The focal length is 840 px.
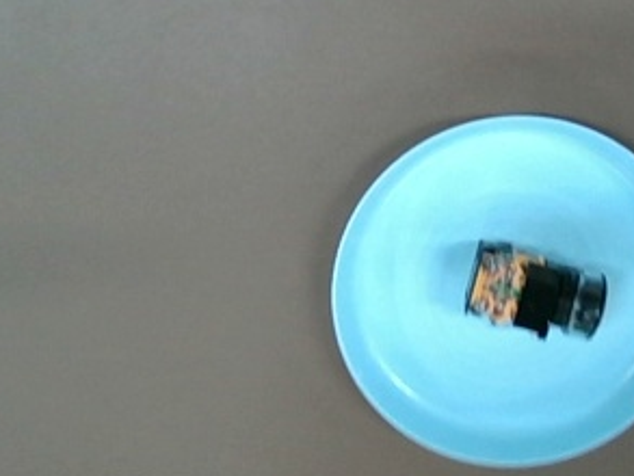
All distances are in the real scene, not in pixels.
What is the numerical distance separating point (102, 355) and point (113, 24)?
0.566 feet

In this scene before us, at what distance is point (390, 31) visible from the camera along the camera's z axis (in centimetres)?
40.7

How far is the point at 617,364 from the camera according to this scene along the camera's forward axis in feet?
1.405

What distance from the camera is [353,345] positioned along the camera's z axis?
0.437m

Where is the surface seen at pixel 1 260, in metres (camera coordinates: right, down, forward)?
(-0.159, 0.011, 0.463)

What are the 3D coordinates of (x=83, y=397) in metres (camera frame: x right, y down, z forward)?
(-0.122, 0.085, 0.478)

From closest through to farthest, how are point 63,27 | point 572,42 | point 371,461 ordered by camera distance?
point 572,42 < point 63,27 < point 371,461

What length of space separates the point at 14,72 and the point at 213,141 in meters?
0.101

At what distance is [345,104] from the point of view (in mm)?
419

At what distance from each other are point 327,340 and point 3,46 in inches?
8.52

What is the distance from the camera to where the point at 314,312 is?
0.450 m

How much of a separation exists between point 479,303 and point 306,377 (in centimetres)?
10.8

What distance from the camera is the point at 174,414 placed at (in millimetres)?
474

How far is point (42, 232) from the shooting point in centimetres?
45.6

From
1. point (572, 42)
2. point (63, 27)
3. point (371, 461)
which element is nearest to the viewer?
point (572, 42)

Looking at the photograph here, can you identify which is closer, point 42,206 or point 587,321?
point 587,321

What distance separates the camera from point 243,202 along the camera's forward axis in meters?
0.438

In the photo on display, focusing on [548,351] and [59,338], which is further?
[59,338]

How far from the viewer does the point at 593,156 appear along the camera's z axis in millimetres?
400

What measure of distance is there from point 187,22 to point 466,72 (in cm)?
13.8

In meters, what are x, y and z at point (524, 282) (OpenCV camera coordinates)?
(0.101, 0.022, 0.399)

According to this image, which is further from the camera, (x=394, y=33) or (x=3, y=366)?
(x=3, y=366)

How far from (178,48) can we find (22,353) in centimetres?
18.4
